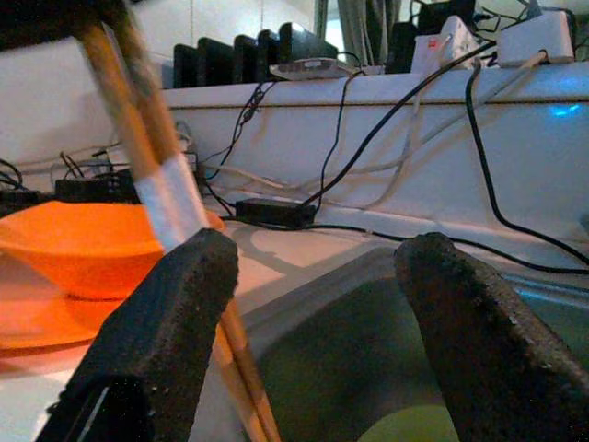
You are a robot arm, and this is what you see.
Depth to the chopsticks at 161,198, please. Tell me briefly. About 99 mm from the camera.
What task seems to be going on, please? Handling a pair of wooden sticks
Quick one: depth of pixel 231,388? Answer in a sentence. I'd estimate 124 mm.
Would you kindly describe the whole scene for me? Two dark, rough-textured gripper fingers reach in from the bottom, with a pair of wooden sticks that have a white band close to the left finger. An orange dish-like item is on the left, and a grey container is on the right. Behind them, black and white cables run along a pale ledge with electronic devices on top.
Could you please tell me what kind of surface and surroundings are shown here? It is an indoor white surface beside a pale wall or ledge, with many cables around.
